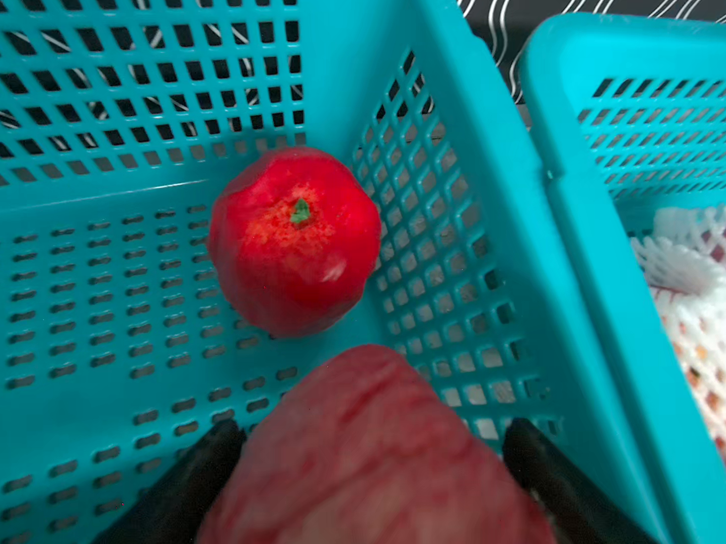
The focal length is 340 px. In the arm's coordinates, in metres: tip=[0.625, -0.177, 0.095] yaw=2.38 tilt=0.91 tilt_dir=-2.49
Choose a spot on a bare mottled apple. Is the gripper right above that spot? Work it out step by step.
Bare mottled apple: pixel (372, 481)
Where the gripper would land: (377, 440)
Error right in the image ≈ -0.007 m
Error up in the image ≈ -0.004 m
Image right, in the arm's axes = (cos(yaw), sin(yaw)) = (cos(2.38), sin(2.38)) = (-0.724, 0.690)
Image up, in the arm's axes = (-sin(yaw), cos(yaw)) = (-0.690, -0.724)
Move = error right * image right + error up * image up = -0.007 * (-0.724, 0.690) + (-0.004) * (-0.690, -0.724) = (0.008, -0.002) m
Target = tip + move = (0.625, -0.177) + (0.008, -0.002) = (0.633, -0.179) m
Distance to move = sqrt(0.008^2 + (-0.002)^2) = 0.008 m
Lined up (within 0.02 m)? 0.008 < 0.02, so yes
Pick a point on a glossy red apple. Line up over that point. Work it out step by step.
Glossy red apple: pixel (293, 240)
Where the gripper would land: (377, 440)
Error right in the image ≈ -0.028 m
Error up in the image ≈ 0.057 m
Image right, in the arm's axes = (cos(yaw), sin(yaw)) = (cos(2.38), sin(2.38)) = (-0.724, 0.690)
Image up, in the arm's axes = (-sin(yaw), cos(yaw)) = (-0.690, -0.724)
Move = error right * image right + error up * image up = -0.028 * (-0.724, 0.690) + 0.057 * (-0.690, -0.724) = (-0.019, -0.061) m
Target = tip + move = (0.625, -0.177) + (-0.019, -0.061) = (0.606, -0.238) m
Distance to move = sqrt((-0.019)^2 + (-0.061)^2) = 0.064 m
Lined up already (within 0.02 m)? 0.064 >= 0.02, so no
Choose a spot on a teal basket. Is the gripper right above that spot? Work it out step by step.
Teal basket: pixel (55, 276)
Where the gripper would land: (377, 440)
Error right in the image ≈ -0.139 m
Error up in the image ≈ 0.061 m
Image right, in the arm's axes = (cos(yaw), sin(yaw)) = (cos(2.38), sin(2.38)) = (-0.724, 0.690)
Image up, in the arm's axes = (-sin(yaw), cos(yaw)) = (-0.690, -0.724)
Move = error right * image right + error up * image up = -0.139 * (-0.724, 0.690) + 0.061 * (-0.690, -0.724) = (0.059, -0.140) m
Target = tip + move = (0.625, -0.177) + (0.059, -0.140) = (0.684, -0.317) m
Distance to move = sqrt(0.059^2 + (-0.140)^2) = 0.152 m
Lined up (within 0.02 m)? 0.152 >= 0.02, so no
